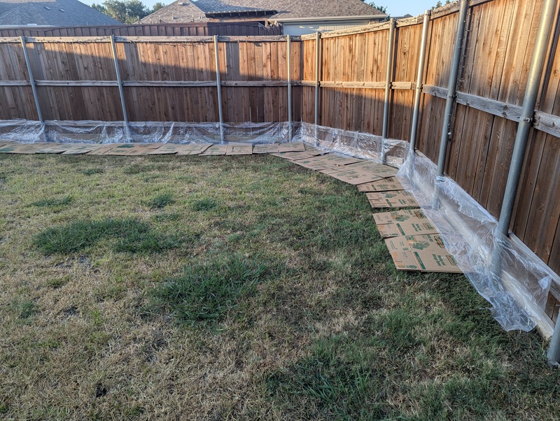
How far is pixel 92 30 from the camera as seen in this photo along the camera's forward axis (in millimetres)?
15852

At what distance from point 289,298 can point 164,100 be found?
23.0ft

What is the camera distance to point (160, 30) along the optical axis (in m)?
15.0

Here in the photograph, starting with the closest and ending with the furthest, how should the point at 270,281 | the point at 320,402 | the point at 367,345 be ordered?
the point at 320,402
the point at 367,345
the point at 270,281

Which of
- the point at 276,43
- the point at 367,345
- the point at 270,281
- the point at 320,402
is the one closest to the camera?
the point at 320,402

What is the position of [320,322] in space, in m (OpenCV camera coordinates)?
(0.28, 0.77, 2.63)

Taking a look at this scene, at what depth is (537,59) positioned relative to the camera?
7.62ft

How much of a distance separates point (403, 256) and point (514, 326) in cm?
109

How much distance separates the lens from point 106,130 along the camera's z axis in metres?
8.92

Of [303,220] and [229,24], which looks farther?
[229,24]

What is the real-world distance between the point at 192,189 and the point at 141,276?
2395mm

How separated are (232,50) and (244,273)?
6.37 metres

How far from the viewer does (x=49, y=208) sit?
4.69 metres

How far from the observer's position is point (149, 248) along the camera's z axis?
367 cm

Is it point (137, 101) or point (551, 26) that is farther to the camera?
point (137, 101)

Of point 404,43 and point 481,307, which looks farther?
point 404,43

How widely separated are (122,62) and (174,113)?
5.10ft

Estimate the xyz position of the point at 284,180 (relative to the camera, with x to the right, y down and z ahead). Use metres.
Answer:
(0.07, -0.46, 5.83)

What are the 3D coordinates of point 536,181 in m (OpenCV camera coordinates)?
(1.63, -0.18, 2.43)

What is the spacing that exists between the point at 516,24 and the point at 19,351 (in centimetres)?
399

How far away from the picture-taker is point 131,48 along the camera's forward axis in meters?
8.34

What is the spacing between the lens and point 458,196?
12.2 feet

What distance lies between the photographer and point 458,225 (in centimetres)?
371
